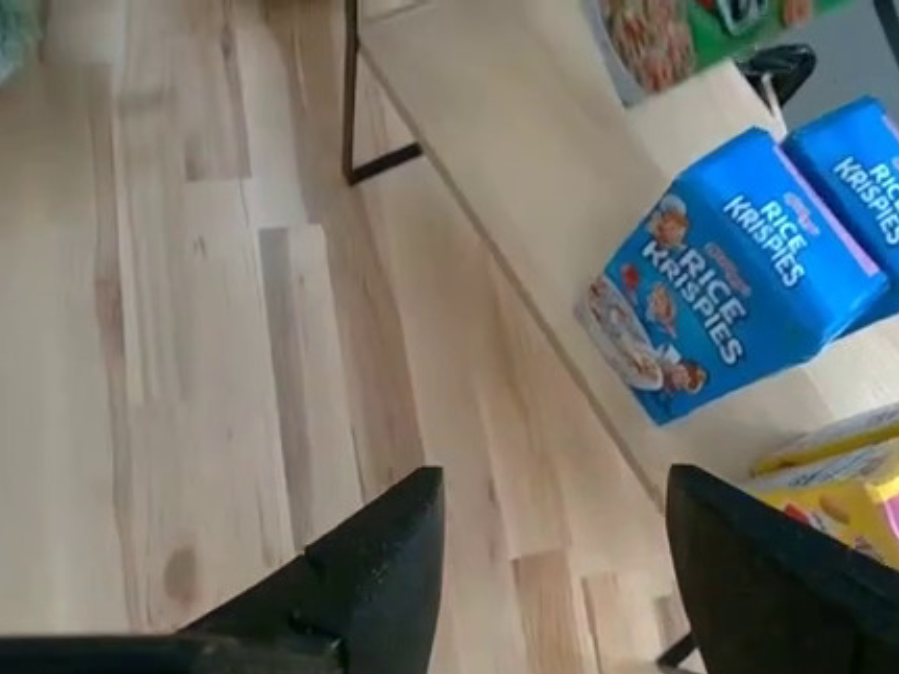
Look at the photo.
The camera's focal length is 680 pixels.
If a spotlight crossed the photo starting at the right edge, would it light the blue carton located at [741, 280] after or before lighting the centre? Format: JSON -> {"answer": "before"}
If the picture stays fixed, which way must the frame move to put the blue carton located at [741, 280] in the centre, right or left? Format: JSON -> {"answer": "right"}
